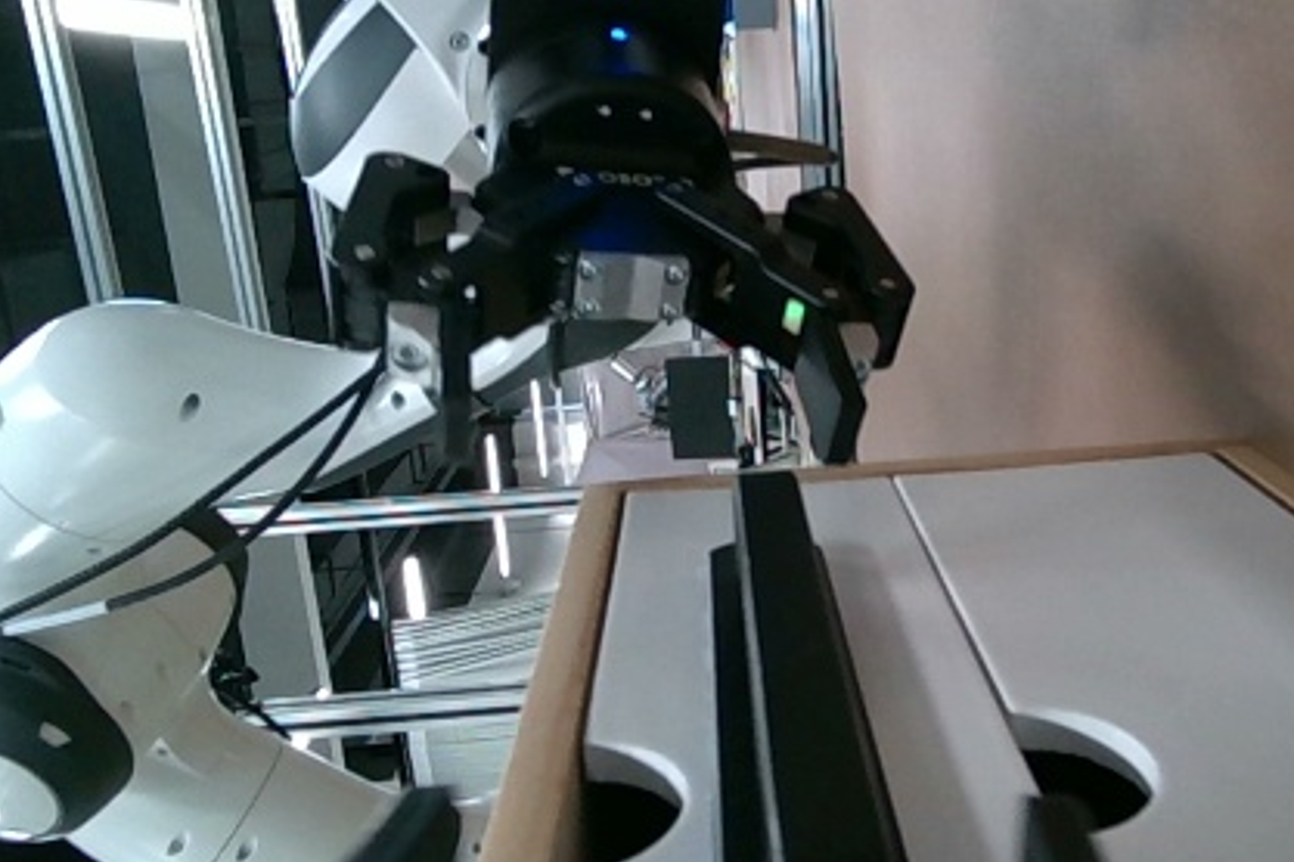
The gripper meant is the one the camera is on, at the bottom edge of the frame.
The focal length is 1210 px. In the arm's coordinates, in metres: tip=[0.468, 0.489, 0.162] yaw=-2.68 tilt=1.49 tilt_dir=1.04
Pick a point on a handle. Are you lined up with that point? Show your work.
Handle: at (817, 832)
Going straight down, the gripper lands at: (744, 838)
Offset right in the picture ≈ 0.012 m
Offset up in the picture ≈ 0.021 m
Picture right, in the arm's axes = (cos(yaw), sin(yaw)) = (cos(-2.68), sin(-2.68)) = (-0.895, -0.445)
Picture up, in the arm's axes = (-sin(yaw), cos(yaw)) = (0.445, -0.895)
Move = offset right × picture right + offset up × picture up = 0.012 × (-0.895, -0.445) + 0.021 × (0.445, -0.895) = (-0.001, -0.024) m
New position = tip + move = (0.468, 0.489) + (-0.001, -0.024) = (0.467, 0.465) m
Length of the move = √((-0.001)² + (-0.024)²) = 0.024 m
Lined up (within 0.02 m)? 0.024 ≥ 0.02, so no
